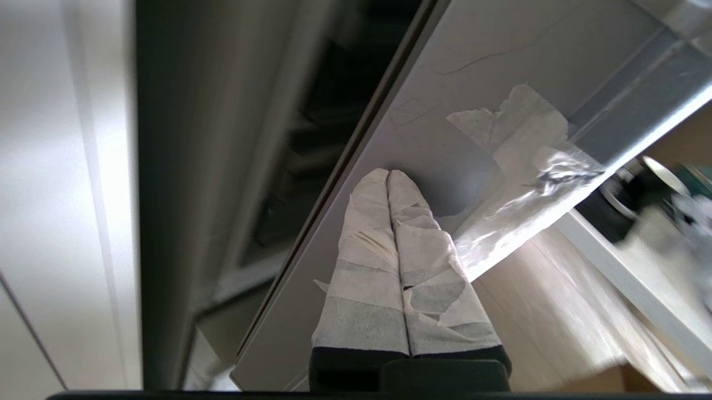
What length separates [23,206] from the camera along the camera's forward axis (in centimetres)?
20.0

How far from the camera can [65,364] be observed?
0.346m

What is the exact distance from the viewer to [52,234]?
0.737 ft

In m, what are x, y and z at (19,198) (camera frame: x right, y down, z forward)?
(-0.181, -0.003, 0.195)

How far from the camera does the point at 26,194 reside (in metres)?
0.196

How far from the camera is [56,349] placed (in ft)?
1.053

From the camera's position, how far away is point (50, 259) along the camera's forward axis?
23.9cm

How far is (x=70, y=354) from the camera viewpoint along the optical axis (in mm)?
336

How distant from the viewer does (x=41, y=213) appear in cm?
21.0

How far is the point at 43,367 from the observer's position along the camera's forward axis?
334 millimetres
